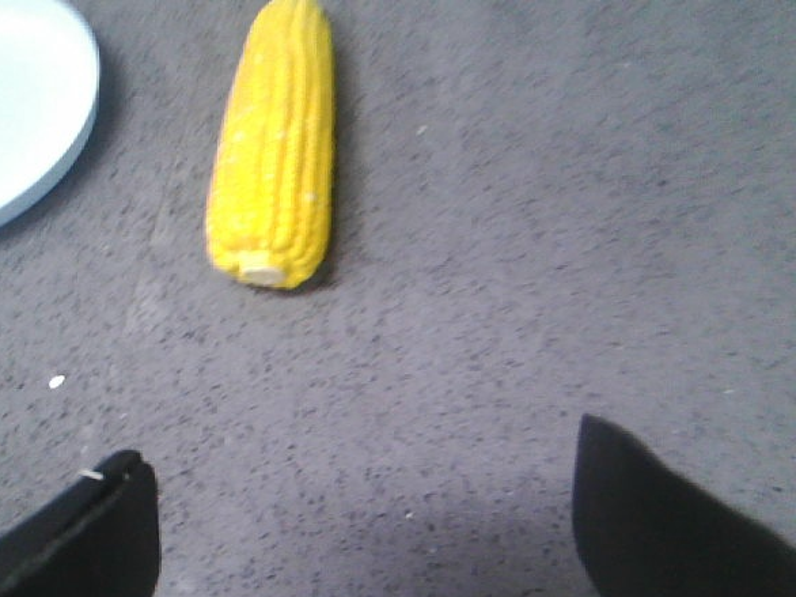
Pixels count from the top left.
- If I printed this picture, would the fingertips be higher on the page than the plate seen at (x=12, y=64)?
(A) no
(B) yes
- (A)
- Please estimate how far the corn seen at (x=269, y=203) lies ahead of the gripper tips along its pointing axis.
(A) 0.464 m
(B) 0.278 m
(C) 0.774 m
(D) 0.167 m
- (D)
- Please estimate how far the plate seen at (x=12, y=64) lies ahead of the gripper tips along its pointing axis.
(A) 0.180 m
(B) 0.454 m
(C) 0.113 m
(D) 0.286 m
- (D)
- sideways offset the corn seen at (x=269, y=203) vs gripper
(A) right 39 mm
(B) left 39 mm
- (B)
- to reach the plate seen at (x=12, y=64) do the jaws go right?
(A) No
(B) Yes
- (A)
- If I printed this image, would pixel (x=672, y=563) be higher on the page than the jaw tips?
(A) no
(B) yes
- (A)
